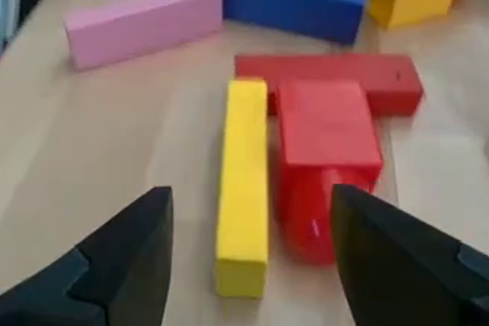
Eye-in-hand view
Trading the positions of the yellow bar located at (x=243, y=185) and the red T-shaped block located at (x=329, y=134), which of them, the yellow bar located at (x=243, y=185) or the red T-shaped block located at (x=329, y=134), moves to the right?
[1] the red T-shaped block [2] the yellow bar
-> 2
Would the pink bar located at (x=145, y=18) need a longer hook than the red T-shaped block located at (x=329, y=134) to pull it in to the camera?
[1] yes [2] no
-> 1
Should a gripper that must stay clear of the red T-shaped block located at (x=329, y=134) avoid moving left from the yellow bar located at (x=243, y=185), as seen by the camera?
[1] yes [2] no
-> 2
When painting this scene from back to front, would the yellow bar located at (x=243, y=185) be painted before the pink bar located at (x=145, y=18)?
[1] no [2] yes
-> 1
